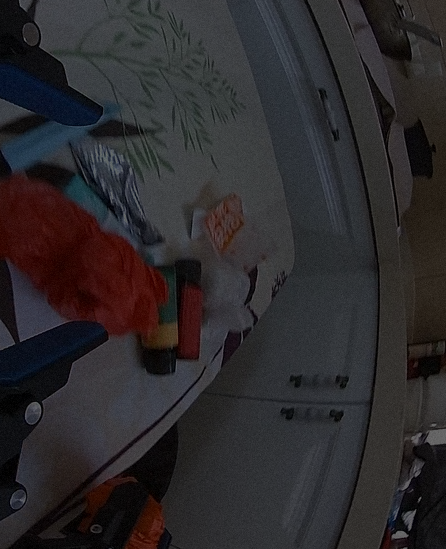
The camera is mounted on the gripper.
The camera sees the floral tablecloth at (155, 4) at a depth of 231 mm.
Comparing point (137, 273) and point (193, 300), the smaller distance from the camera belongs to point (137, 273).
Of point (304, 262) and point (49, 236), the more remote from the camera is point (304, 262).
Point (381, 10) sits 553 mm from the camera.
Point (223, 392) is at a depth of 691 mm.
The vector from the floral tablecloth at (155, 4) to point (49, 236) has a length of 267 mm.
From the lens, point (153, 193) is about 224 mm away.
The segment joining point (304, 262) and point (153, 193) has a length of 728 mm.
